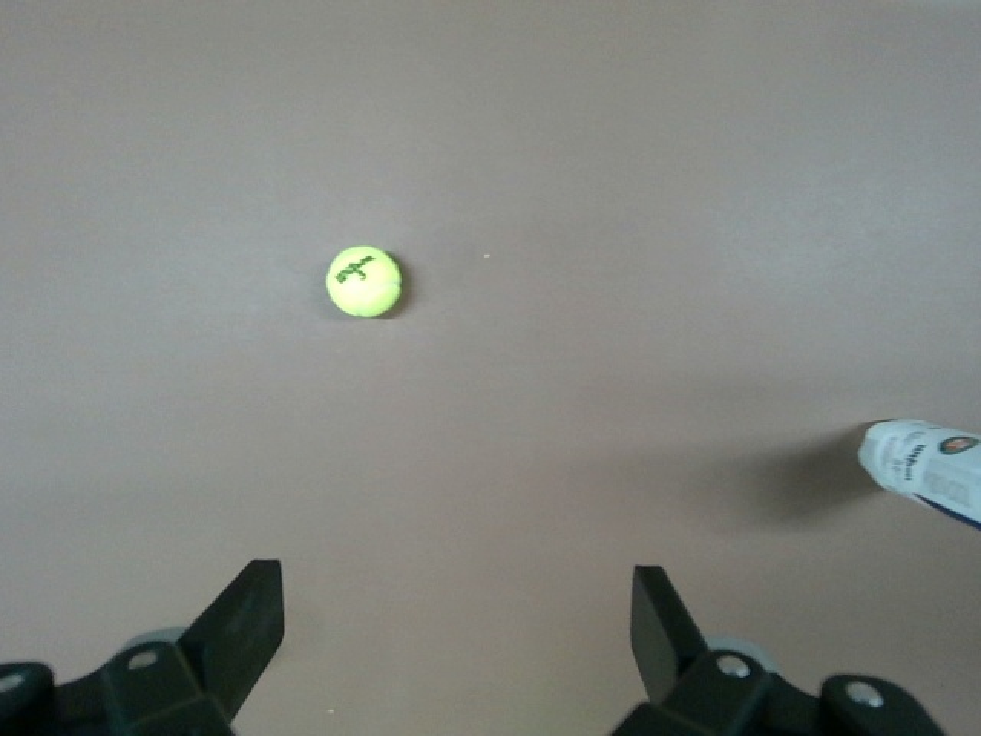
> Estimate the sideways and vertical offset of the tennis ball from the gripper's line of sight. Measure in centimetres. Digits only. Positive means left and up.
(+11.4, +12.0)
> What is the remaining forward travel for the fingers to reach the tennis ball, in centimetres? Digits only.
40.1
